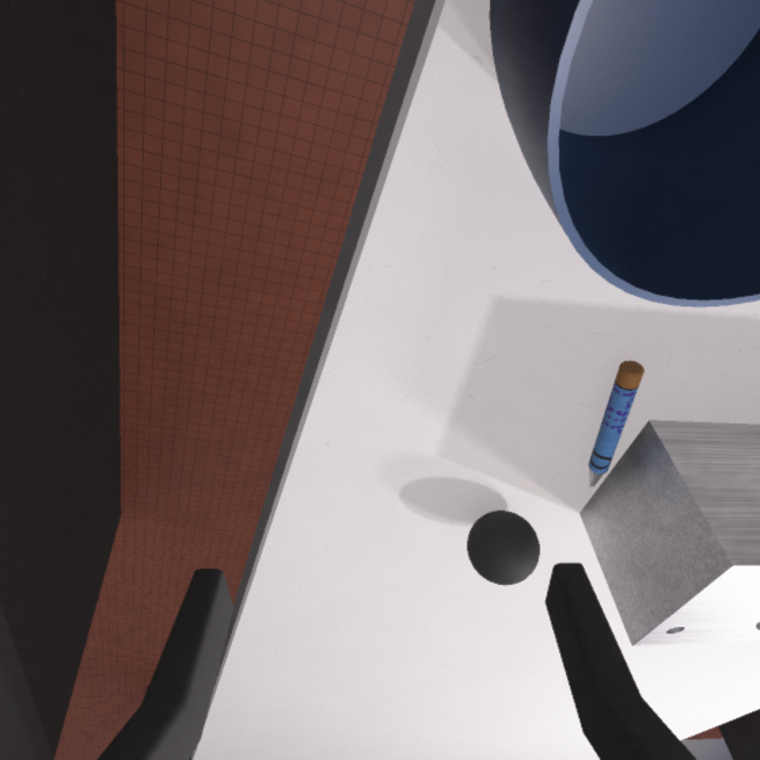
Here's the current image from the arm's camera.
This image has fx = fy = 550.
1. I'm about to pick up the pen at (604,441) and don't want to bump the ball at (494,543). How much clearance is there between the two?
37 mm
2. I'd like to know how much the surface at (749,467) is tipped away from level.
90°
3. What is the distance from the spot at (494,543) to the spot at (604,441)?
78 mm
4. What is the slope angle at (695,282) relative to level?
90°
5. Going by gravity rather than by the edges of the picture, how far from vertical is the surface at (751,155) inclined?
7°
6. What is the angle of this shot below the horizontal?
45°
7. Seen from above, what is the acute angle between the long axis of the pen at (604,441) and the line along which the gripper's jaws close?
86°
